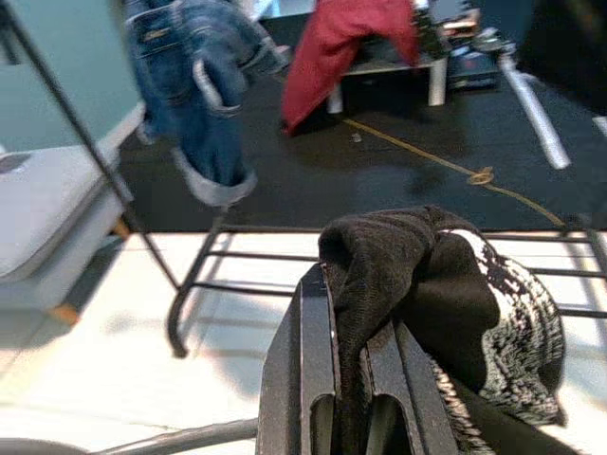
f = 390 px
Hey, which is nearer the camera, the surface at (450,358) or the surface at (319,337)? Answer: the surface at (319,337)
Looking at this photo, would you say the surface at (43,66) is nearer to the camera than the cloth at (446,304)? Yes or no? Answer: no
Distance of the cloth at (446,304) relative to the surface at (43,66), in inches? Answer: 28.6 inches
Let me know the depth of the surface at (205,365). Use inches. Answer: 37.8 inches
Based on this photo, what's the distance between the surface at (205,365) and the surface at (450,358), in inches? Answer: 37.6 inches
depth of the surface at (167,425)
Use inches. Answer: 34.7 inches
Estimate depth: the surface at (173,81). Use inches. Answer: 17.9 inches
